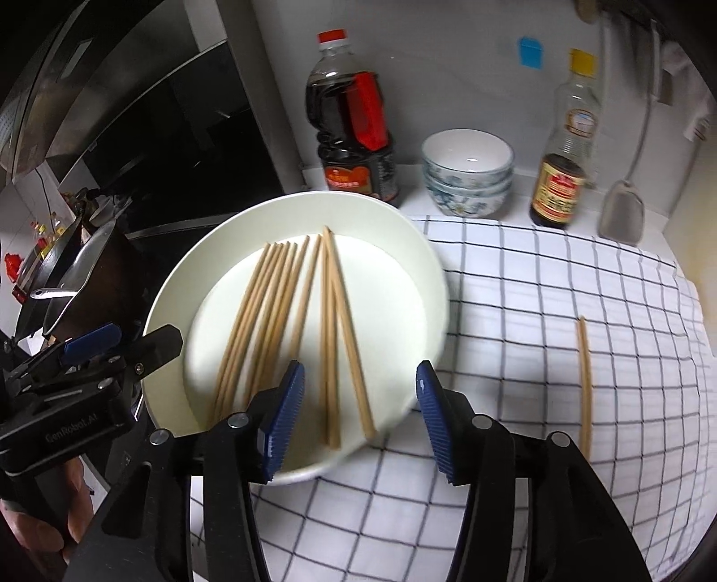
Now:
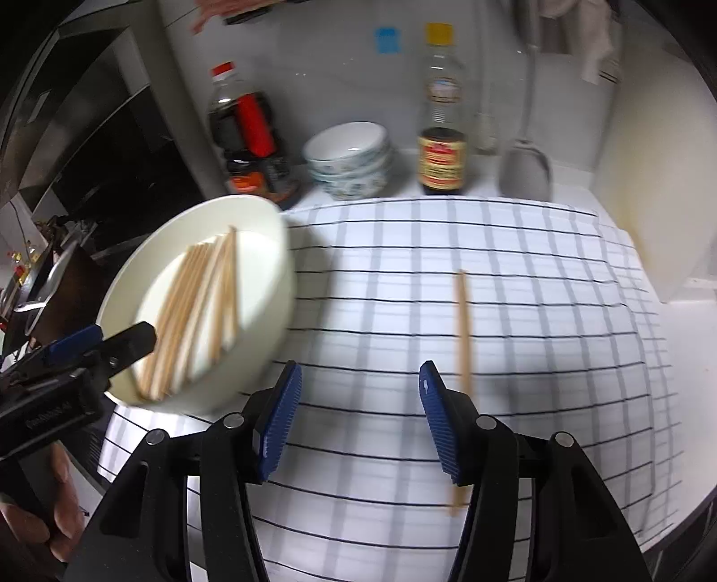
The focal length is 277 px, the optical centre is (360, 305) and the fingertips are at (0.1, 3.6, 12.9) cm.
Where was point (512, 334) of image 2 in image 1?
[617, 385]
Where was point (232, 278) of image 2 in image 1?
[338, 286]
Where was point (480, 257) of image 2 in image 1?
[593, 302]
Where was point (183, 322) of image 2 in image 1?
[260, 330]
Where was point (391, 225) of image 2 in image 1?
[512, 255]
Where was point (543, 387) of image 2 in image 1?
[635, 435]
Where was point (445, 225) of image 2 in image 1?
[563, 264]
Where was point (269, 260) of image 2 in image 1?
[372, 273]
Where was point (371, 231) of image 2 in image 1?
[492, 259]
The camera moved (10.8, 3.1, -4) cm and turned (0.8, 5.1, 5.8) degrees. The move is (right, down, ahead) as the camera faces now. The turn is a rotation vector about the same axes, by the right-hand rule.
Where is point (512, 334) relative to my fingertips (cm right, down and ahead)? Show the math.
In image 1: (617, 385)
Lens distortion: too large to triangulate
Depth by eye ≈ 24.5 cm
Right of the camera ≈ 15.2 cm
Down from the camera ≈ 2.9 cm
From the fingertips = (right, down, depth) − fingertips = (15.2, 2.9, 24.5) − (0.1, 3.6, 12.9) = (15.1, -0.7, 11.6) cm
Between the fingers? no
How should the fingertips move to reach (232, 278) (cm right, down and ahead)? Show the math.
In image 1: (338, 286)
Lens distortion: too large to triangulate
Depth by eye ≈ 30.5 cm
Right of the camera ≈ -15.2 cm
Down from the camera ≈ -3.2 cm
From the fingertips = (right, down, depth) − fingertips = (-15.2, -3.2, 30.5) − (0.1, 3.6, 12.9) = (-15.3, -6.8, 17.6) cm
Between the fingers? no
